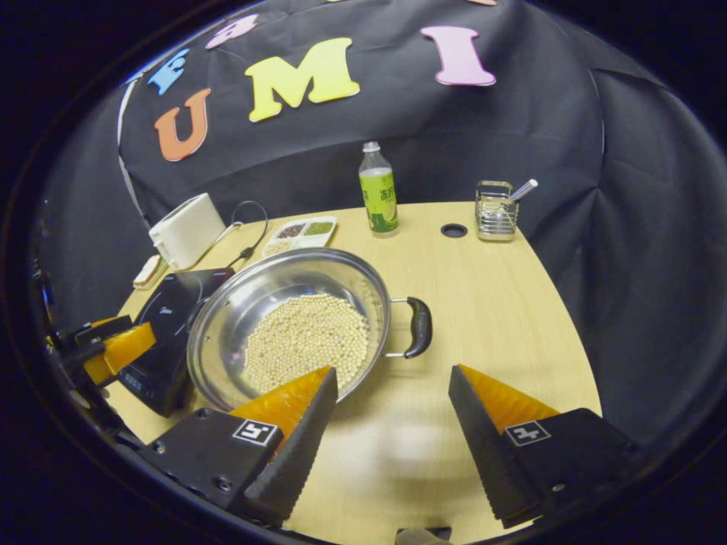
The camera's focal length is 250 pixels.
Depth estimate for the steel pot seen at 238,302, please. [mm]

The depth is 342 millimetres.

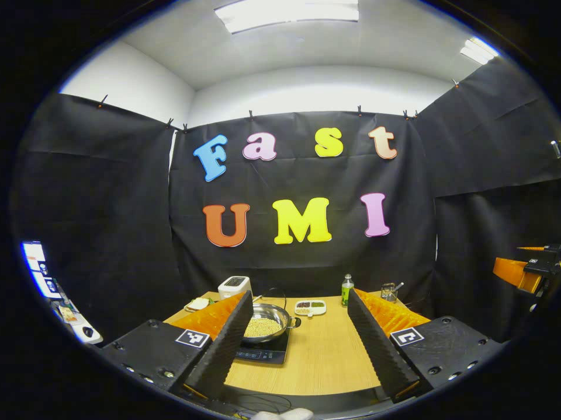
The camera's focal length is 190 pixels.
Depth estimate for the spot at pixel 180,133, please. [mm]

The depth is 1314 millimetres.

